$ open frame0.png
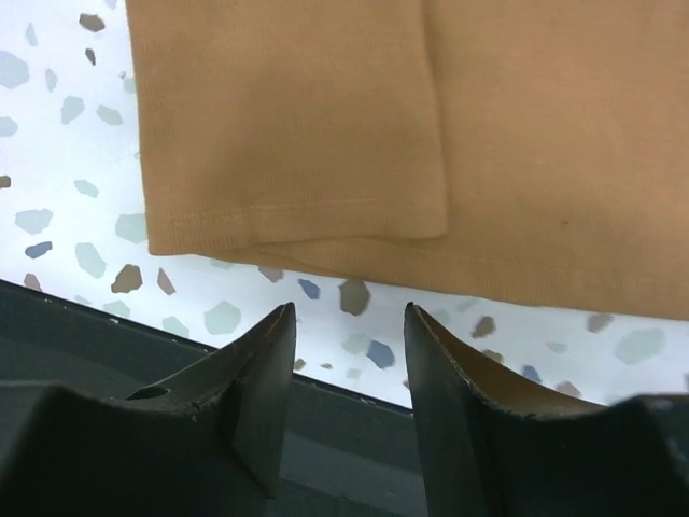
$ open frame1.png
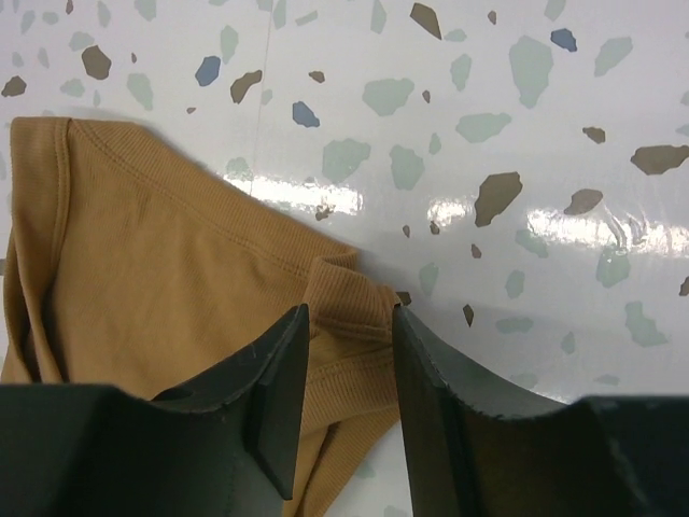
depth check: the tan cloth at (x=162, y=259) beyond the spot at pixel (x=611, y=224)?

Yes.

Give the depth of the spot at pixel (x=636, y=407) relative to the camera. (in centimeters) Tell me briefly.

About 3.3 cm.

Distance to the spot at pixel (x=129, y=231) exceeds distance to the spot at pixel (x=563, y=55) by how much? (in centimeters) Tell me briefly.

Approximately 6.0 cm.

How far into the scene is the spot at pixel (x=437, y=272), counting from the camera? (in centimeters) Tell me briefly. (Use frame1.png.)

Looks like 18.0 cm.

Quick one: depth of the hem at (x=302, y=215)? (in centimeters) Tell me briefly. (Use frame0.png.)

Looks like 17.6 cm.

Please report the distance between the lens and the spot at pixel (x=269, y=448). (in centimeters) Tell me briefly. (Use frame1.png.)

Close to 8.1 cm.

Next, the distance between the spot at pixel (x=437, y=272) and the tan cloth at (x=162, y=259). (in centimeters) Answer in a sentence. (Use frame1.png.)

I get 13.9 cm.

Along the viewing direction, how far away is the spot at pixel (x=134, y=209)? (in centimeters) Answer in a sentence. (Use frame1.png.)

The spot at pixel (x=134, y=209) sits about 21.8 cm away.

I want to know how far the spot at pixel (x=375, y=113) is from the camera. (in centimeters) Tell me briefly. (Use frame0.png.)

15.8 cm from the camera.

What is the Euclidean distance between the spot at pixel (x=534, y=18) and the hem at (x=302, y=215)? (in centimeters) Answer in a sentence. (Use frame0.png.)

That's roughly 11.2 cm.

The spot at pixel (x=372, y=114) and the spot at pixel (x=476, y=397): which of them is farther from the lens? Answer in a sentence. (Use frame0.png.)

It would be the spot at pixel (x=372, y=114).

